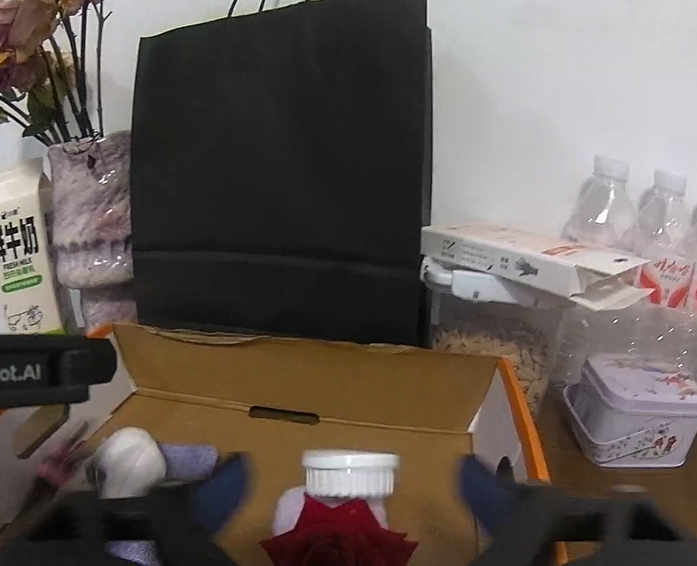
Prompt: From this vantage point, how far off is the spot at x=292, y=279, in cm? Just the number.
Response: 32.1

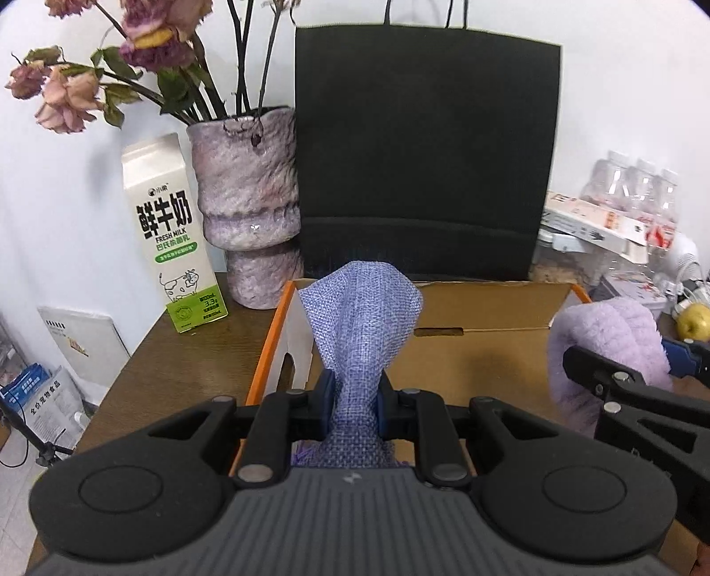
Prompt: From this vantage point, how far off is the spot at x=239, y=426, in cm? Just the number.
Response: 9.1

